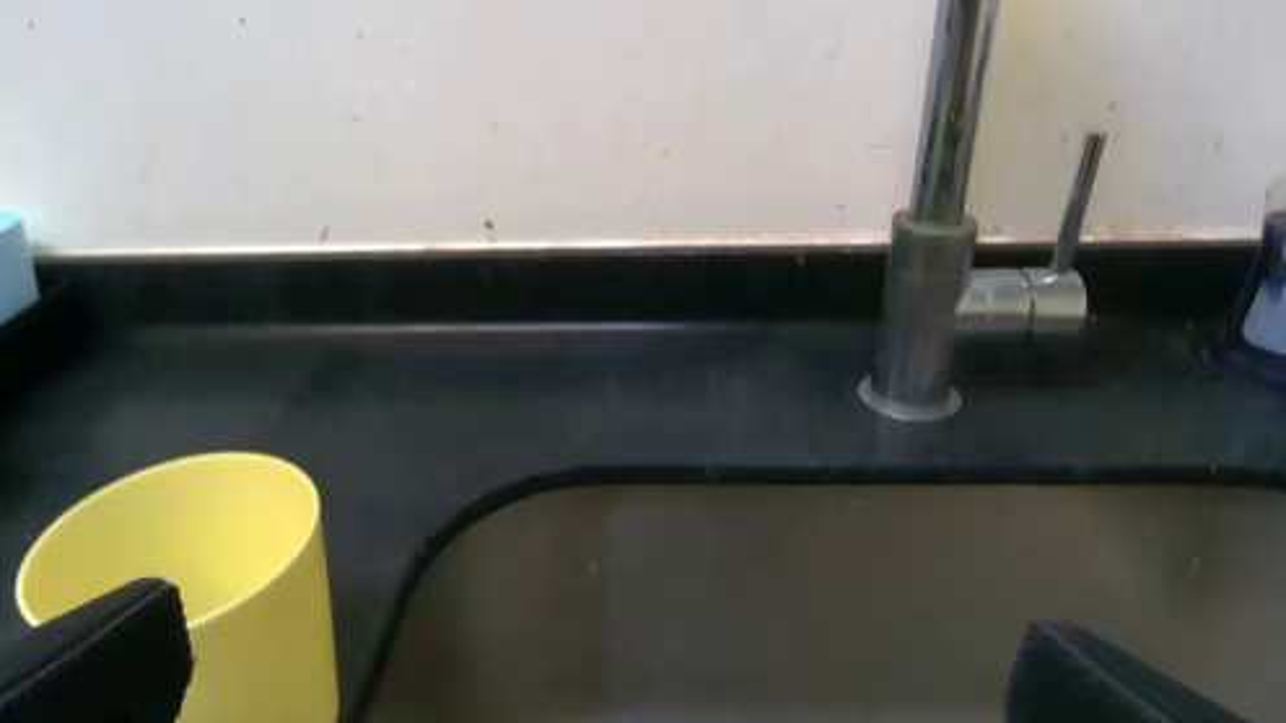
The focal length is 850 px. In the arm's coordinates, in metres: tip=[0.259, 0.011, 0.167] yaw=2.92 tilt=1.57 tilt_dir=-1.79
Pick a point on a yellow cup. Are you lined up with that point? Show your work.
Yellow cup: at (200, 522)
Where the gripper would land, going straight down: below the image
Offset right in the image ≈ -0.134 m
Offset up in the image ≈ 0.137 m
Image right, in the arm's axes = (cos(yaw), sin(yaw)) = (cos(2.92), sin(2.92)) = (-0.976, 0.220)
Image up, in the arm's axes = (-sin(yaw), cos(yaw)) = (-0.220, -0.976)
Move = offset right × image right + offset up × image up = -0.134 × (-0.976, 0.220) + 0.137 × (-0.220, -0.976) = (0.101, -0.163) m
New position = tip + move = (0.259, 0.011) + (0.101, -0.163) = (0.360, -0.152) m
Distance to move = √(0.101² + (-0.163)²) = 0.192 m
Lined up (within 0.02 m)? 0.192 ≥ 0.02, so no
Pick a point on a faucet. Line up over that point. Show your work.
Faucet: at (950, 301)
Where the gripper would land, going straight down: below the image
Offset right in the image ≈ 0.148 m
Offset up in the image ≈ 0.282 m
Image right, in the arm's axes = (cos(yaw), sin(yaw)) = (cos(2.92), sin(2.92)) = (-0.976, 0.220)
Image up, in the arm's axes = (-sin(yaw), cos(yaw)) = (-0.220, -0.976)
Move = offset right × image right + offset up × image up = 0.148 × (-0.976, 0.220) + 0.282 × (-0.220, -0.976) = (-0.206, -0.243) m
New position = tip + move = (0.259, 0.011) + (-0.206, -0.243) = (0.053, -0.232) m
Distance to move = √((-0.206)² + (-0.243)²) = 0.319 m
Lined up before the move (within 0.02 m)? 0.319 ≥ 0.02, so no
